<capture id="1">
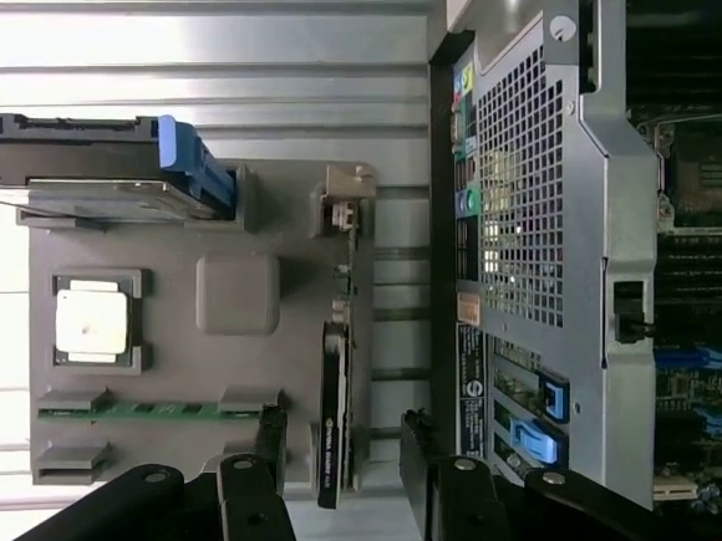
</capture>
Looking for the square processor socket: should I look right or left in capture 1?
Left.
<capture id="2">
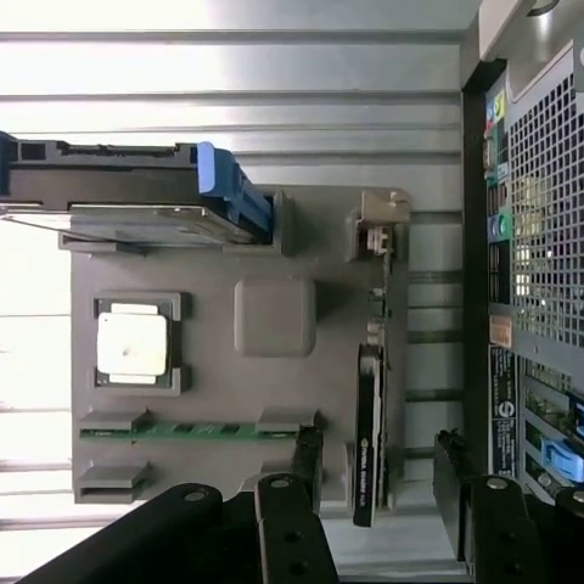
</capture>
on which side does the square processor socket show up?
Left.
